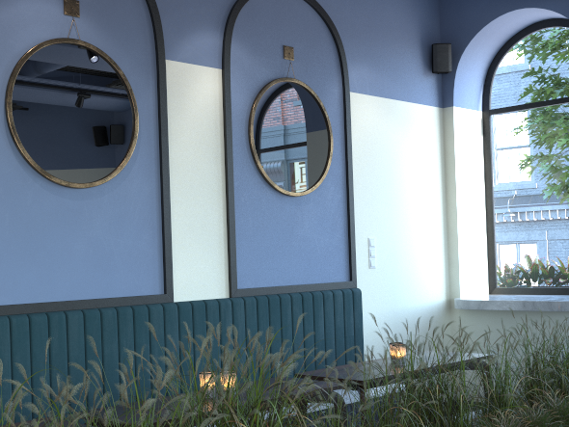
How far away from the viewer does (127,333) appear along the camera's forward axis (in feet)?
16.4

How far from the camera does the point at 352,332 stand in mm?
6440

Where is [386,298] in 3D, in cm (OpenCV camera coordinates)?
(82, 69, 689)

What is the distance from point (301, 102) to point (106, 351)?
2412 mm

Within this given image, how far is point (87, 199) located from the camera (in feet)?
16.3

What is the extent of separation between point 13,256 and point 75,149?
719 millimetres

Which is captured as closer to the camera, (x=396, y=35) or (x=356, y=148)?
(x=356, y=148)

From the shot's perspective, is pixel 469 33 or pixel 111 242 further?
pixel 469 33

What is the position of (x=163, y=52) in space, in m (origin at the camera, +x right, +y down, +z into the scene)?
(-0.76, -1.00, 5.39)

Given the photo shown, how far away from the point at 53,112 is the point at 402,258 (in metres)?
3.33

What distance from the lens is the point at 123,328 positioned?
499cm

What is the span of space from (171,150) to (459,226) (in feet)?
10.2

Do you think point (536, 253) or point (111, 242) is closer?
point (111, 242)

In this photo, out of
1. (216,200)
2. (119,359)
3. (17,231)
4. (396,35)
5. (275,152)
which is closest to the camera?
(17,231)

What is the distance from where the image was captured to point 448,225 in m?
7.55

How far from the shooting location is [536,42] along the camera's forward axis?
7.53 meters

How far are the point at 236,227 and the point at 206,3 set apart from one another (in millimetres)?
1499

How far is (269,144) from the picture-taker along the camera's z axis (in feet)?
19.8

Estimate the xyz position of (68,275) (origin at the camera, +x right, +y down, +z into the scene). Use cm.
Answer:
(-122, 35, 484)

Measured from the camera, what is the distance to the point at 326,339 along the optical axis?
623cm

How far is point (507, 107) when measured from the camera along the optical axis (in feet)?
25.2

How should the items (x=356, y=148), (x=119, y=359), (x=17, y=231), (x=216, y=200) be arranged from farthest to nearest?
(x=356, y=148) > (x=216, y=200) > (x=119, y=359) > (x=17, y=231)

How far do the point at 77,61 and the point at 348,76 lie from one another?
240cm
